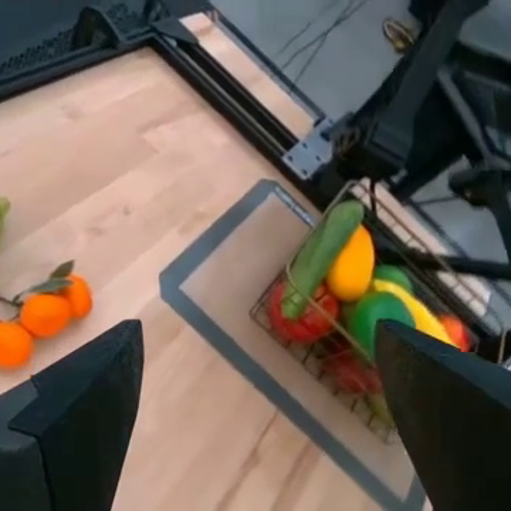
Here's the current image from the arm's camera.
Prompt: Which way in the image, up or down, should the robot move the cucumber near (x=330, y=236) to put it at the basket near (x=330, y=354)?
Response: down

Prompt: which way should the gripper go, right or left, to line up with the cucumber?
Response: right

Prompt: Is the basket near (x=330, y=354) offset to the left relative to the end effector?
Response: no

